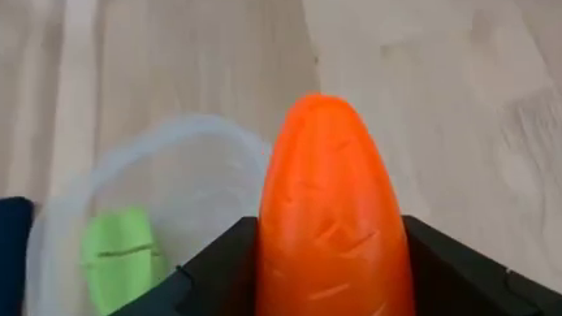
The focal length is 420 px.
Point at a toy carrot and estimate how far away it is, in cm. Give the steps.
Position in the image: (334, 308)
Edges: (259, 244), (405, 244)
Size in pixels = 405 - 259 = 146 px
True size ≈ 3.1 cm
Distance = focal length * true size / size in pixels = 420 * 3.1 / 146 = 8.9 cm
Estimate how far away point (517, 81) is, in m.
0.260
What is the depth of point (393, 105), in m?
0.278
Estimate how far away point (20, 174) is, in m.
0.357
